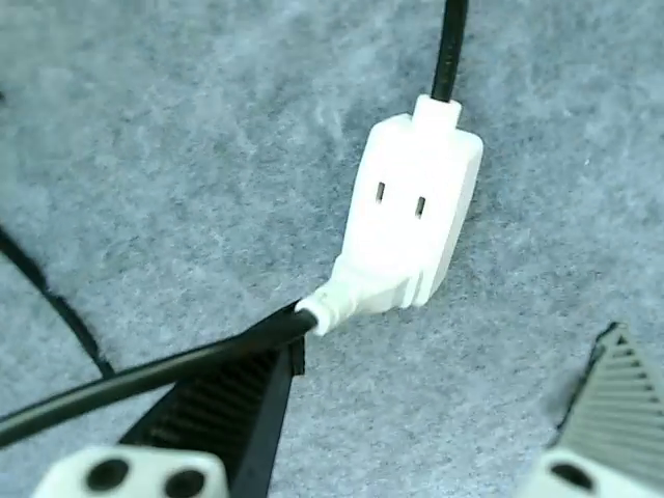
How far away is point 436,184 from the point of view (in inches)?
4.63

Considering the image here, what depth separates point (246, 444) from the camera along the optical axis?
8.4 centimetres

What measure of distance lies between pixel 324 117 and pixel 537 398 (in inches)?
5.99

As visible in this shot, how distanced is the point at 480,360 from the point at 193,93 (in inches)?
5.65

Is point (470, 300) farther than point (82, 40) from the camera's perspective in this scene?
Yes

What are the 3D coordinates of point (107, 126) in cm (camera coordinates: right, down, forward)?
(-6.5, -3.6, 13.7)

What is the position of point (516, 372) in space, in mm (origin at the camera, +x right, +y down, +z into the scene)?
(75, 50, 193)

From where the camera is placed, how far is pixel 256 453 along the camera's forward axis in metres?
0.088

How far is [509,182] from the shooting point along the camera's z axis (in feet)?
0.479

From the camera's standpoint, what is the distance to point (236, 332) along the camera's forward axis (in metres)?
0.179

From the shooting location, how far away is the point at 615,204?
0.150 metres

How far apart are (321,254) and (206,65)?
68mm

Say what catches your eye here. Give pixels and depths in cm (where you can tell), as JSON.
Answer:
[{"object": "white plug", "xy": [358, 296]}, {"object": "black cord", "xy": [451, 43]}, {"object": "grey carpet", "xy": [157, 156], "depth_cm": 14.1}]

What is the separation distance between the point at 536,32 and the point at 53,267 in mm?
167

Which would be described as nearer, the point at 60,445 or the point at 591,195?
the point at 591,195

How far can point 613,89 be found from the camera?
13.1 centimetres

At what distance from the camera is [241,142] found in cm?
13.9

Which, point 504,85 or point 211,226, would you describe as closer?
point 504,85
